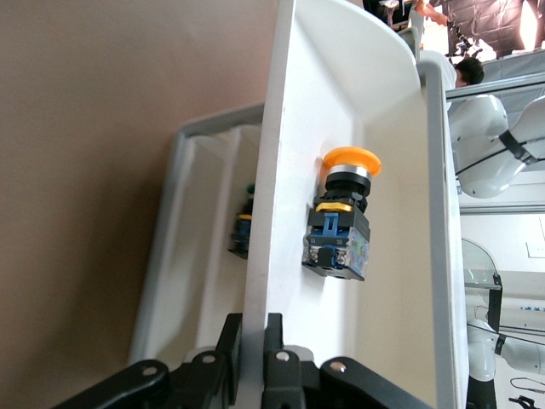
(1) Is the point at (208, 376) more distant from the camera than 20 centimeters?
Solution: no
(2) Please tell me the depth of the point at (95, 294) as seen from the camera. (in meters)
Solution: 0.301 meters
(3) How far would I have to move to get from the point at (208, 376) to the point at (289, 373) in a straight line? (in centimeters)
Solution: 2.6 centimeters
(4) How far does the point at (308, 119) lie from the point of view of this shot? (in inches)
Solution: 8.1 inches
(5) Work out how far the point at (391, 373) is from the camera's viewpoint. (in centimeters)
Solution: 25.4 centimeters
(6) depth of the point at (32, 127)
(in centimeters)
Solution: 26.1 centimeters
